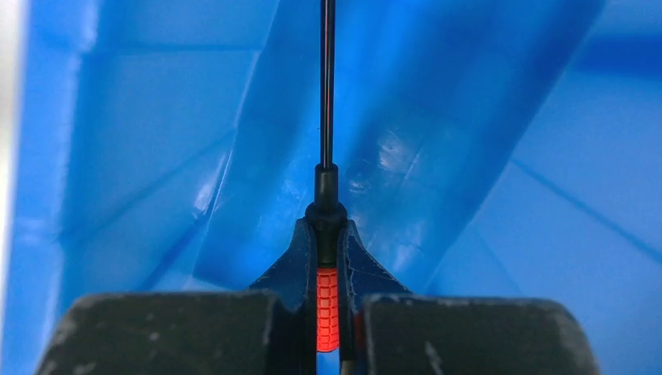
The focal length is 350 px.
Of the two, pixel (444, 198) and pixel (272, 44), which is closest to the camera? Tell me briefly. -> Pixel (272, 44) sits closer.
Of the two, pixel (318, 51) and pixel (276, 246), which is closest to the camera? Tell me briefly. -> Pixel (318, 51) sits closer.
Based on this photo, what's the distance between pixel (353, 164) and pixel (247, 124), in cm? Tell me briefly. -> Looks like 5.5 cm.
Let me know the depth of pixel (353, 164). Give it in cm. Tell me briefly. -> Around 17.4 cm.
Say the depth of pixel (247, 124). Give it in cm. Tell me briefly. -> Approximately 16.8 cm.
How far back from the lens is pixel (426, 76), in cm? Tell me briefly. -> The depth is 15.8 cm.
